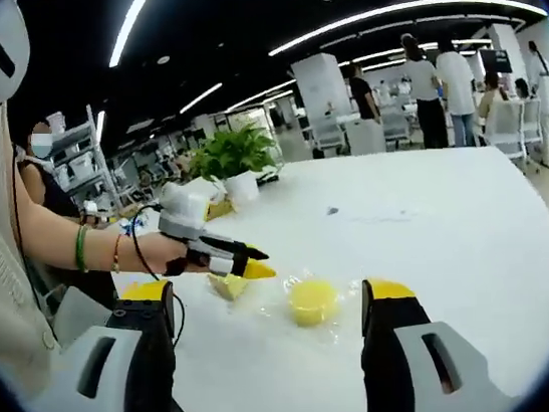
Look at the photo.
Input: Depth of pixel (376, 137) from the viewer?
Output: 2626 mm.
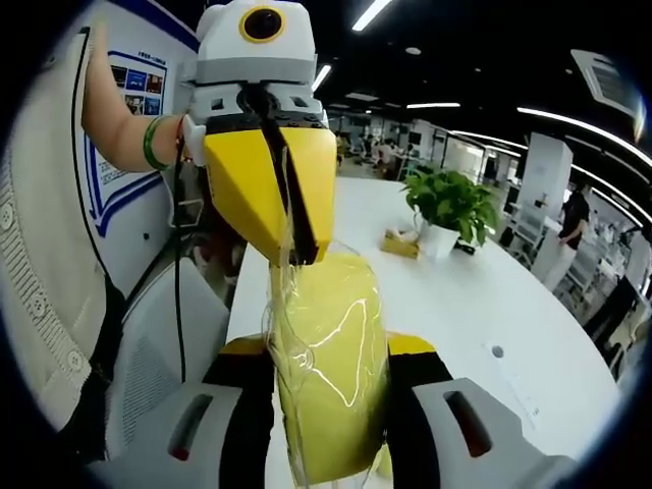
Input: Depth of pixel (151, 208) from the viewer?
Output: 1536 mm.
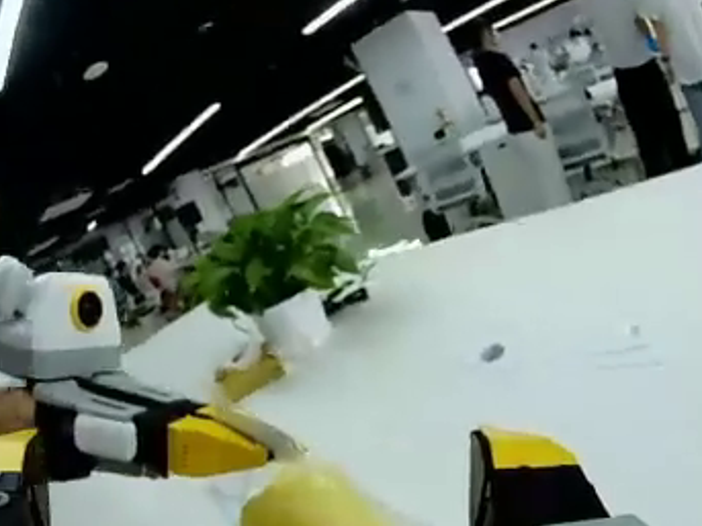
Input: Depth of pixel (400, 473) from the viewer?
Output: 442 mm.
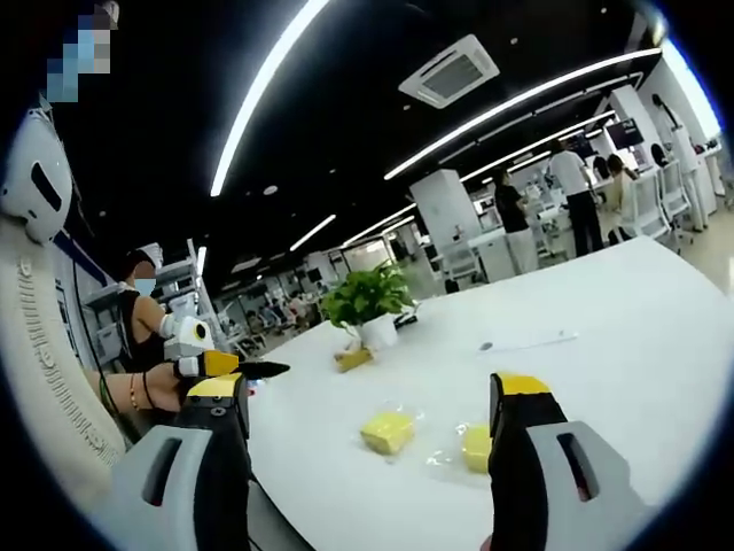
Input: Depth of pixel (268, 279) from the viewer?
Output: 5651 mm.
